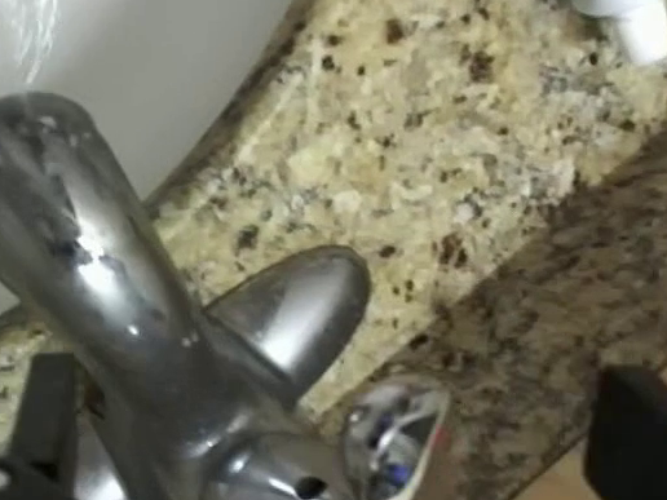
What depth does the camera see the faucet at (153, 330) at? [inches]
Approx. 8.5 inches
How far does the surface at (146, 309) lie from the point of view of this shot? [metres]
Approx. 0.213 metres
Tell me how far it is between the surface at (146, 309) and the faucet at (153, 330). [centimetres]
Approx. 0.6 centimetres
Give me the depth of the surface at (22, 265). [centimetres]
Approx. 20.3 centimetres
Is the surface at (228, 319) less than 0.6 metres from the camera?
Yes
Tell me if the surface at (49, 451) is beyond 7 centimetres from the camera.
Yes
